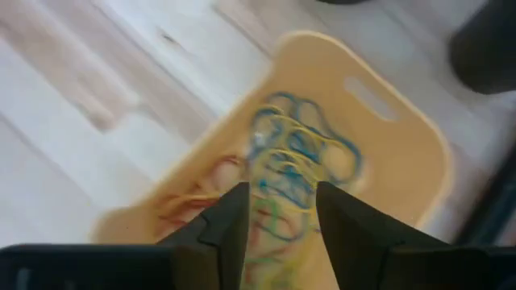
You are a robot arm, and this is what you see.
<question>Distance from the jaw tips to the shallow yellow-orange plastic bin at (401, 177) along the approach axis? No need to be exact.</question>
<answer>9 cm forward.</answer>
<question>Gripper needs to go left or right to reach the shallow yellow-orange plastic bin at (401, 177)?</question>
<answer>Right, no doubt.</answer>
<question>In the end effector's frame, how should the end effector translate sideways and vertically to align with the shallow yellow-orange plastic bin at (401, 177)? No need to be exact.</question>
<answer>Go 10 cm right and 4 cm down.</answer>
